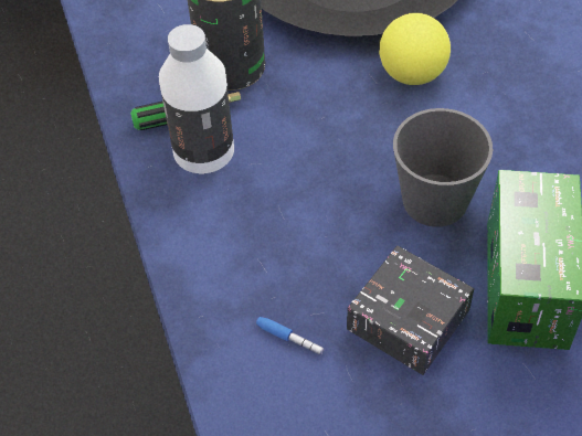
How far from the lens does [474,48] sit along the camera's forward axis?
1020mm

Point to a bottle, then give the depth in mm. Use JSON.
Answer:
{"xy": [196, 103], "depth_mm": 862}

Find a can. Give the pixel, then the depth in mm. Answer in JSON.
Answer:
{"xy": [229, 12], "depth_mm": 911}

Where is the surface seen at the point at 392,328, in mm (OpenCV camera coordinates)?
(78, 85, 800)

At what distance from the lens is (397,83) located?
0.996m

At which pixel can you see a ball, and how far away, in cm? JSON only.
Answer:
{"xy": [414, 49], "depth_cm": 94.2}

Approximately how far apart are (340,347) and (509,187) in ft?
0.610

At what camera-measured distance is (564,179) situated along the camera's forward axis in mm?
827

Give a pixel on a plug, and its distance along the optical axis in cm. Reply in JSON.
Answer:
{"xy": [287, 335], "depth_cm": 82.9}

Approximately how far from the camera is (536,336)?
31.91 inches

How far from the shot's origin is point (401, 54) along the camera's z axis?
94.7cm

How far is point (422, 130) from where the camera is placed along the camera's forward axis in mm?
886

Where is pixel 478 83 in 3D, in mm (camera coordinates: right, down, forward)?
(180, -129, 993)

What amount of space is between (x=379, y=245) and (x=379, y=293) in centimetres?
7.8

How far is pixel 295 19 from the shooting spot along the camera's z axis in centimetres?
102.1

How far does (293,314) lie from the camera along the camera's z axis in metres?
0.851
